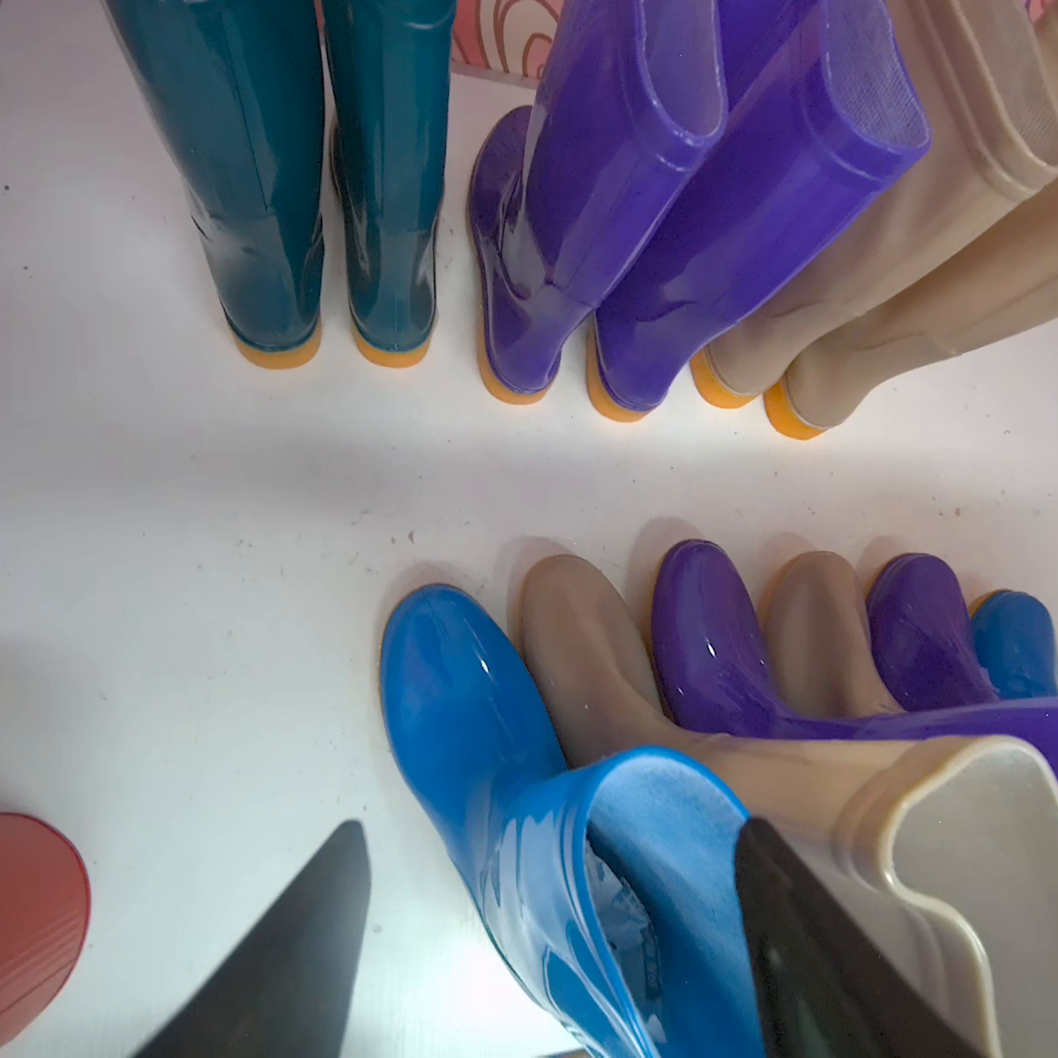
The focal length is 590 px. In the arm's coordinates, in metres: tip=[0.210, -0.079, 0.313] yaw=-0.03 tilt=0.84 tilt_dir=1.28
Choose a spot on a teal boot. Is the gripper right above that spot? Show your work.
Teal boot: at (386, 38)
Spot straight below the gripper: (421, 774)
Gap right in the picture ≈ -0.044 m
Gap up in the picture ≈ 0.232 m
Picture right, in the arm's axes = (cos(yaw), sin(yaw)) = (cos(-0.03), sin(-0.03)) = (1.000, -0.030)
Picture up, in the arm's axes = (-sin(yaw), cos(yaw)) = (0.030, 1.000)
Move = gap right * picture right + gap up * picture up = -0.044 * (1.000, -0.030) + 0.232 * (0.030, 1.000) = (-0.037, 0.233) m
Goal = tip + move = (0.210, -0.079) + (-0.037, 0.233) = (0.173, 0.154) m
Distance to move = sqrt((-0.037)^2 + 0.233^2) = 0.236 m
Lined up (within 0.02 m)? 0.236 >= 0.02, so no
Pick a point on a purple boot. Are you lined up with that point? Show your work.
Purple boot: at (586, 163)
Spot straight below the gripper: (421, 774)
Gap right in the picture ≈ 0.038 m
Gap up in the picture ≈ 0.230 m
Picture right, in the arm's axes = (cos(yaw), sin(yaw)) = (cos(-0.03), sin(-0.03)) = (1.000, -0.030)
Picture up, in the arm's axes = (-sin(yaw), cos(yaw)) = (0.030, 1.000)
Move = gap right * picture right + gap up * picture up = 0.038 * (1.000, -0.030) + 0.230 * (0.030, 1.000) = (0.045, 0.229) m
Goal = tip + move = (0.210, -0.079) + (0.045, 0.229) = (0.255, 0.150) m
Distance to move = sqrt(0.045^2 + 0.229^2) = 0.233 m
Lined up (within 0.02 m)? 0.233 >= 0.02, so no
